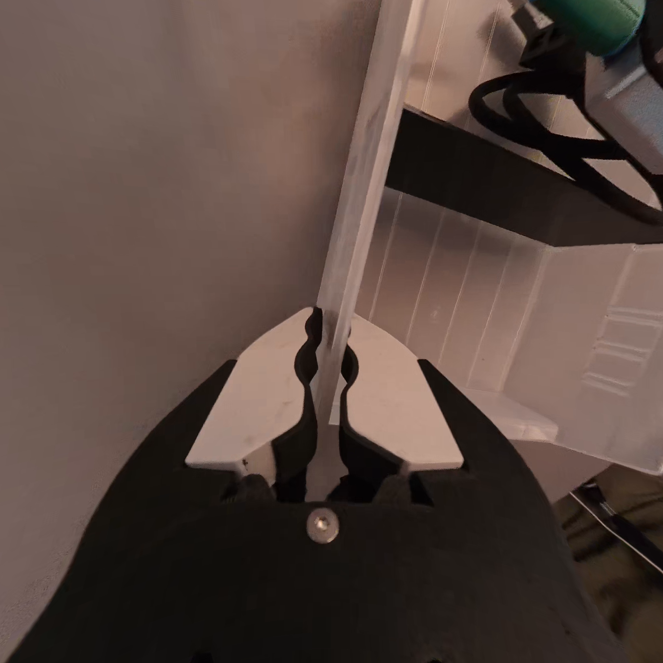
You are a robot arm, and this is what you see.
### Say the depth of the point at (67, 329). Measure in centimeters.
17.1 centimeters.

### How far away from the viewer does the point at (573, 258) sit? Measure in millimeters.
209 millimeters.

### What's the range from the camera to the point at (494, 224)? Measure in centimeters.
20.6 centimeters.

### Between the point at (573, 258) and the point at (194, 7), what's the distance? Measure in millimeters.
287 millimeters.

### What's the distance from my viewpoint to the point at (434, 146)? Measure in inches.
5.2 inches.

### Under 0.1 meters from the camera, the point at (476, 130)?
No.

